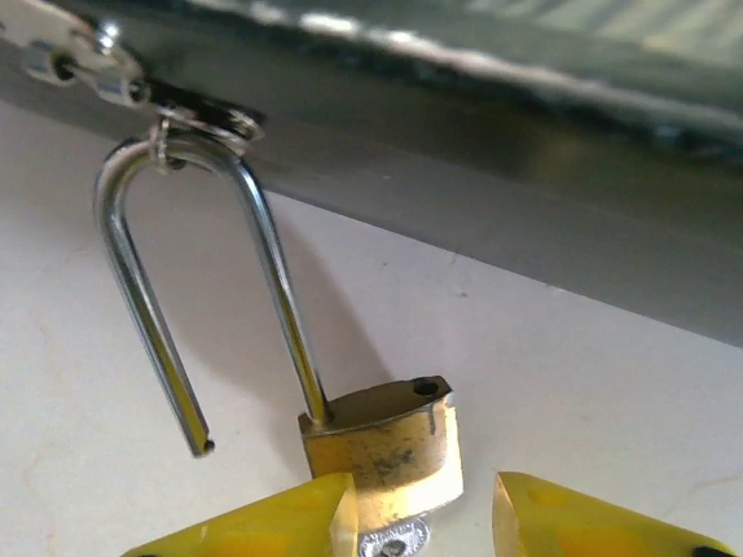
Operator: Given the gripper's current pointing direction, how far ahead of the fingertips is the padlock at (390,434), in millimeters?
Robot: 7 mm
